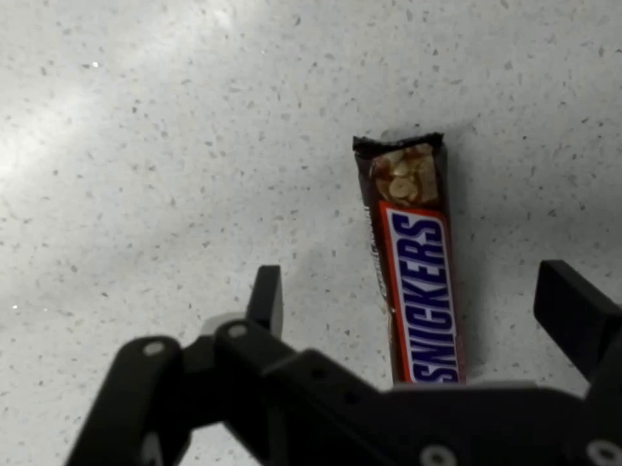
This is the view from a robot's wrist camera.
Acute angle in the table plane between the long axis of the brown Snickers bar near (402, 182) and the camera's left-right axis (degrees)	82
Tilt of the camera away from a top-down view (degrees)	15
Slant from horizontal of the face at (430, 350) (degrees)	1
